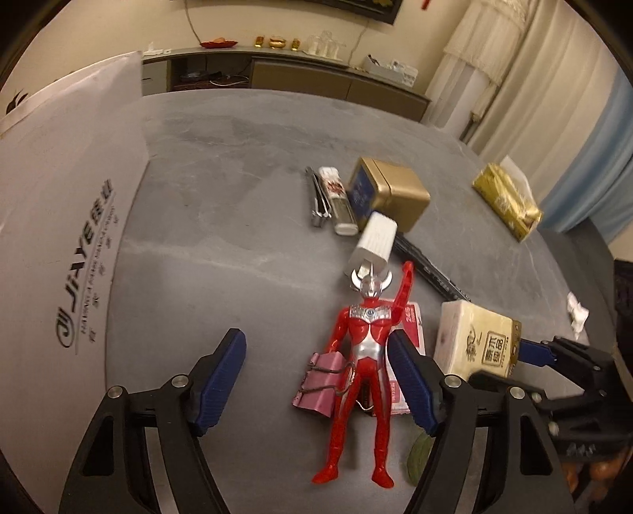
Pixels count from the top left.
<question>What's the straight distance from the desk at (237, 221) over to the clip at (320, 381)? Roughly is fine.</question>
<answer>124 millimeters.</answer>
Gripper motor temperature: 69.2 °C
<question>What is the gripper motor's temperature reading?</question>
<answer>69.2 °C</answer>
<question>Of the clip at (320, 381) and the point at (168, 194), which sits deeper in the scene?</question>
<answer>The point at (168, 194).</answer>
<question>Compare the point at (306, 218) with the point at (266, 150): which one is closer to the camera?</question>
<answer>The point at (306, 218).</answer>
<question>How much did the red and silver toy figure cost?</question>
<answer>Can't tell from the photo.</answer>
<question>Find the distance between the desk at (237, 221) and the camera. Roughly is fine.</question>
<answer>171 millimeters.</answer>
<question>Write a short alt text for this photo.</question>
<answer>A robot gripper reaches toward a red and silver toy figure among small items on a grey table.</answer>
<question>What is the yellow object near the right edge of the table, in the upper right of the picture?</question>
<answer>It is a yellow packet of tissues with a white tissue sticking out of the top.</answer>
